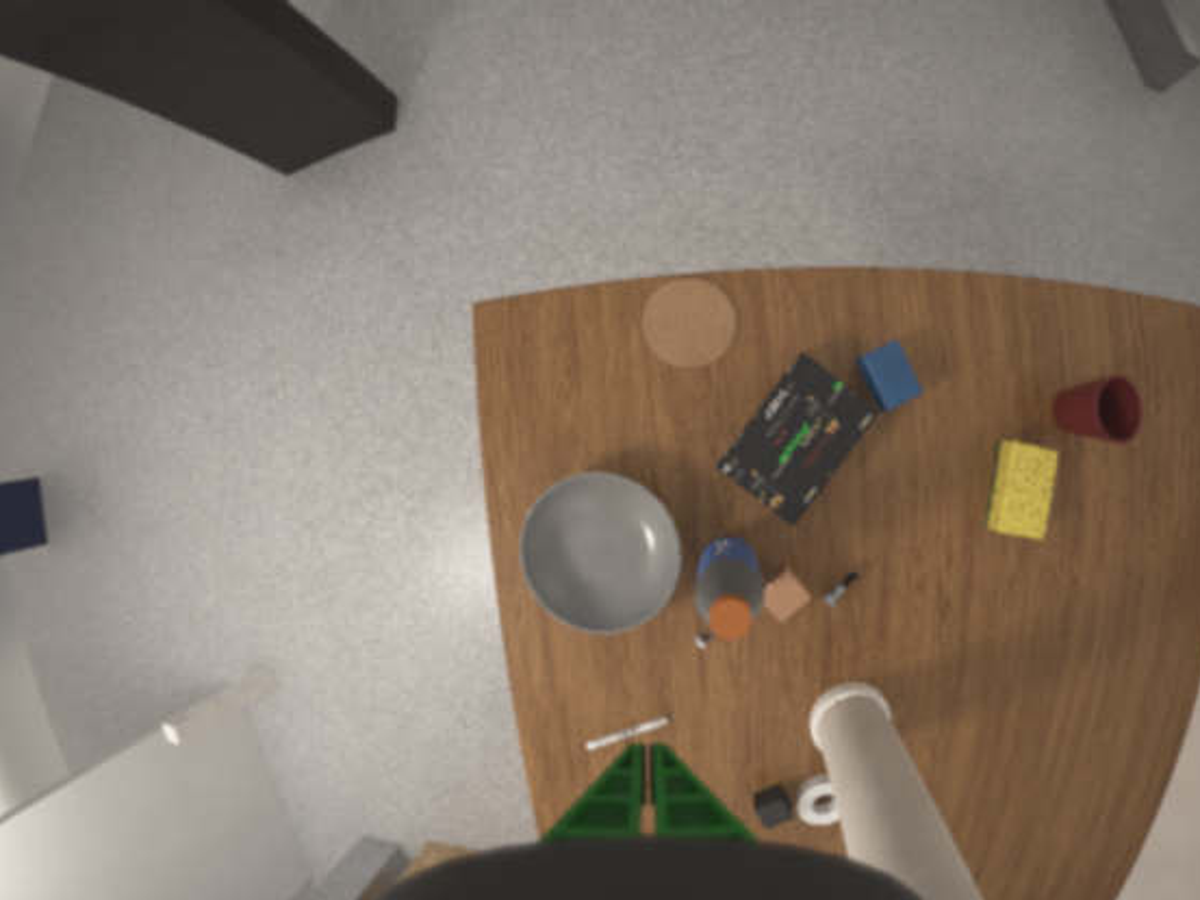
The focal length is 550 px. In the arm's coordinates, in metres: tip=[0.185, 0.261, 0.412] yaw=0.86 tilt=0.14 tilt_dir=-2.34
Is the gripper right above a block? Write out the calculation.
Block: at (784, 593)
Where the gripper would land: (706, 503)
Error right in the image: about 0.077 m
Error up in the image: about -0.079 m
Image right, in the arm's axes = (cos(yaw), sin(yaw)) = (cos(0.86), sin(0.86)) = (0.652, 0.758)
Image up, in the arm's axes = (-sin(yaw), cos(yaw)) = (-0.758, 0.652)
Move = error right * image right + error up * image up = 0.077 * (0.652, 0.758) + (-0.079) * (-0.758, 0.652) = (0.110, 0.007) m
Goal = tip + move = (0.185, 0.261) + (0.110, 0.007) = (0.295, 0.268) m
Length of the move = sqrt(0.110^2 + 0.007^2) = 0.110 m
Lined up (within 0.02 m)? 0.110 >= 0.02, so no
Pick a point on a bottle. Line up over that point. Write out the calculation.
Bottle: at (730, 586)
Where the gripper would land: (706, 503)
Error right in the image: about 0.022 m
Error up in the image: about -0.043 m
Image right, in the arm's axes = (cos(yaw), sin(yaw)) = (cos(0.86), sin(0.86)) = (0.652, 0.758)
Image up, in the arm's axes = (-sin(yaw), cos(yaw)) = (-0.758, 0.652)
Move = error right * image right + error up * image up = 0.022 * (0.652, 0.758) + (-0.043) * (-0.758, 0.652) = (0.047, -0.011) m
Goal = tip + move = (0.185, 0.261) + (0.047, -0.011) = (0.232, 0.250) m
Length of the move = sqrt(0.047^2 + (-0.011)^2) = 0.048 m
Lined up before the move (within 0.02 m)? 0.048 >= 0.02, so no
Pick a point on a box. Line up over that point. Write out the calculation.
Box: at (797, 439)
Where the gripper would land: (706, 503)
Error right in the image: about 0.084 m
Error up in the image: about 0.066 m
Image right, in the arm's axes = (cos(yaw), sin(yaw)) = (cos(0.86), sin(0.86)) = (0.652, 0.758)
Image up, in the arm's axes = (-sin(yaw), cos(yaw)) = (-0.758, 0.652)
Move = error right * image right + error up * image up = 0.084 * (0.652, 0.758) + 0.066 * (-0.758, 0.652) = (0.005, 0.107) m
Goal = tip + move = (0.185, 0.261) + (0.005, 0.107) = (0.190, 0.368) m
Length of the move = sqrt(0.005^2 + 0.107^2) = 0.107 m
Lined up before the move (within 0.02 m)? 0.107 >= 0.02, so no
